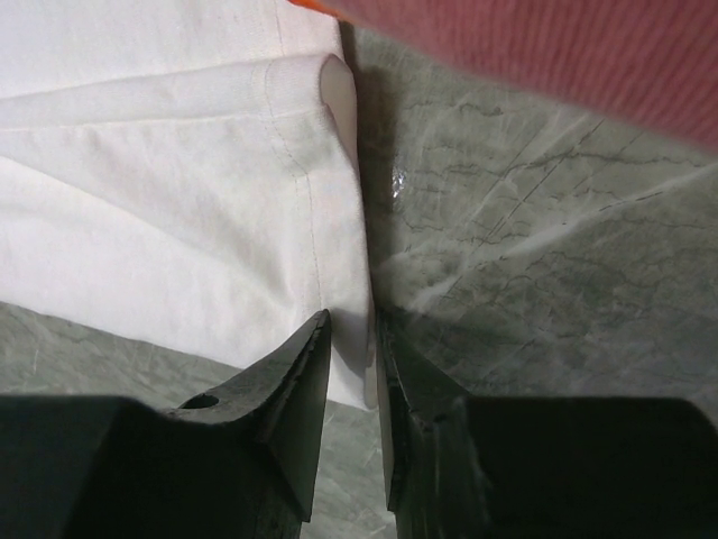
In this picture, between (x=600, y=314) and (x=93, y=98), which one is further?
(x=93, y=98)

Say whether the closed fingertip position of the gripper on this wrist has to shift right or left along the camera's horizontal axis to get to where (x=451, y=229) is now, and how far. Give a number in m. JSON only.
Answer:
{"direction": "right", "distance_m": 0.030}

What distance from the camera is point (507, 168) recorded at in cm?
11.5

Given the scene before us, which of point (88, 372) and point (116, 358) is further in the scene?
point (88, 372)

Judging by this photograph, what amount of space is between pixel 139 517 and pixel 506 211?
106 millimetres

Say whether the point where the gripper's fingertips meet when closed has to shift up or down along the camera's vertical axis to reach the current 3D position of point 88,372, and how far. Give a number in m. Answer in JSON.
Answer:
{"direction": "down", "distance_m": 0.045}

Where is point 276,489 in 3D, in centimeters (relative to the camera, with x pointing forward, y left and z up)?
(7.7, 1.6, -3.9)

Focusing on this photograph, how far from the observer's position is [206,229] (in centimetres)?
16.4

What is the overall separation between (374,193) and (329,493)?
144 mm

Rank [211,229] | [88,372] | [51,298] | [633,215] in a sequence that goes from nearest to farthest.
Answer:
[633,215] → [211,229] → [51,298] → [88,372]

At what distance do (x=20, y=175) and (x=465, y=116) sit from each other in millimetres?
208

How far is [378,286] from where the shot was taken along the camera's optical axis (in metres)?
0.15

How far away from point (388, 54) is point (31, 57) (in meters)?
0.16

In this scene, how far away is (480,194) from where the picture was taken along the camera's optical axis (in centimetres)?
12.1

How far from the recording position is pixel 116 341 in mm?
237

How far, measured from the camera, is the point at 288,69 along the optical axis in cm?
12.0

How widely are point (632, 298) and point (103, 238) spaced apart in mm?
209

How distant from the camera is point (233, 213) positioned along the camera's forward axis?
0.519 ft

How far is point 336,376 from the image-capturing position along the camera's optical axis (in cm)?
16.3

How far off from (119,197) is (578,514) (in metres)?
0.19

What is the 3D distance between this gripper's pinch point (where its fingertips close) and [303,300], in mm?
20

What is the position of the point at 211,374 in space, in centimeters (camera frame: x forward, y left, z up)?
(20.8, 7.4, -5.1)

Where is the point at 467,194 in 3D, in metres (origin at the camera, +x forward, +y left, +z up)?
(0.123, -0.028, 0.020)

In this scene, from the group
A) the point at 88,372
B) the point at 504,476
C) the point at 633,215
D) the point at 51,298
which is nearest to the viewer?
the point at 504,476

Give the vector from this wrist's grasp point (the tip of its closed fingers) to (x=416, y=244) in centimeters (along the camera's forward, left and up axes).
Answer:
(-1.4, -2.0, 2.5)

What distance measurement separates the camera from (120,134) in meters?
0.17
